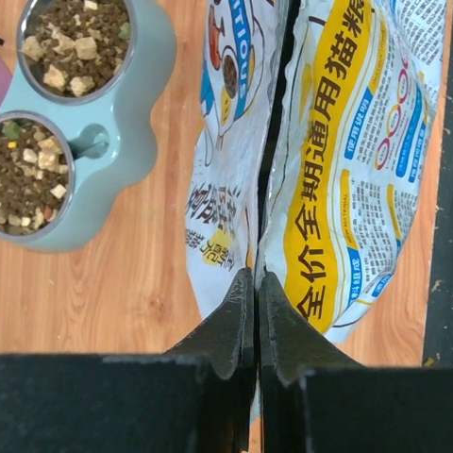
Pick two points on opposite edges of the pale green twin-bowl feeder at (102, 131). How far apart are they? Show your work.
Physical span: about 16.3 cm
Edge pixels: (10, 85), (156, 159)
Span in the image = sqrt((156 - 10)^2 + (159 - 85)^2) = 164 px
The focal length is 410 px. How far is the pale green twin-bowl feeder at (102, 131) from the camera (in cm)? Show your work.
Distance = focal length * physical span / span in the image = 410 * 16.3 / 164 = 40.8 cm
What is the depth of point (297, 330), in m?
0.095
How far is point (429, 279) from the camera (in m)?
0.379
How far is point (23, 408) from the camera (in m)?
0.032
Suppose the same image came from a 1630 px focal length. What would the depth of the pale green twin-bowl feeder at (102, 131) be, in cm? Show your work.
Distance = focal length * physical span / span in the image = 1630 * 16.3 / 164 = 162.0 cm
